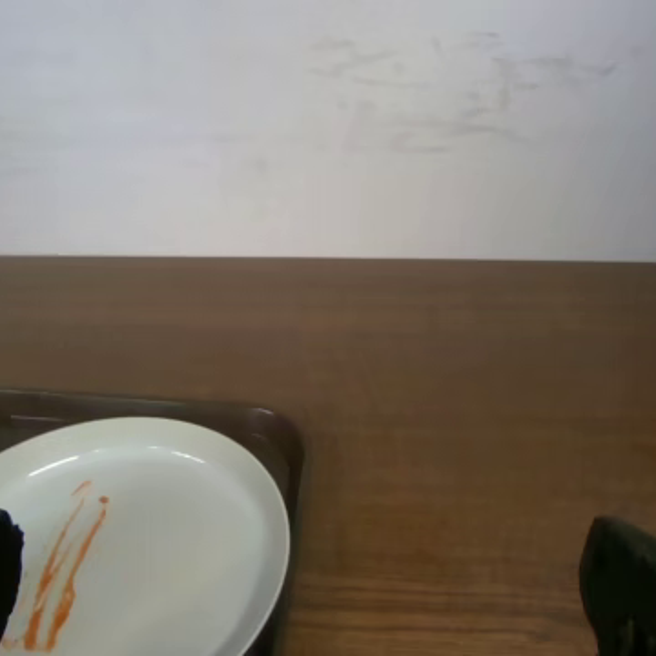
[request] What's the remaining forward stroke to the streaked plate @ (143, 502)? No need to be exact.
[reply] The forward offset of the streaked plate @ (143, 502) from the gripper's fingertips along the tool axis is 182 mm.
[request] Going 500 mm along the direction the fingers point: short of the brown tray @ (8, 416) still?
[reply] no
[request] Align with the streaked plate @ (143, 502): left or right?
[reply] With the gripper as reference, the streaked plate @ (143, 502) sits to the left.
[request] Does the brown tray @ (8, 416) appear on the right-hand side relative to the gripper?
[reply] no
